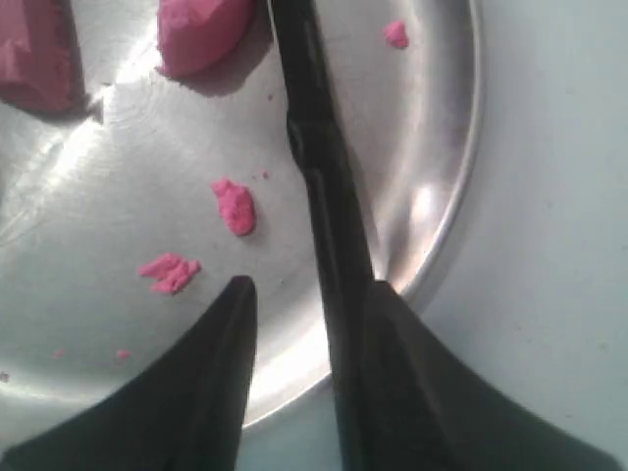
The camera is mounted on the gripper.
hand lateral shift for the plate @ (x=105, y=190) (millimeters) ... 78 to the left
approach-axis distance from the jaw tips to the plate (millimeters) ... 73
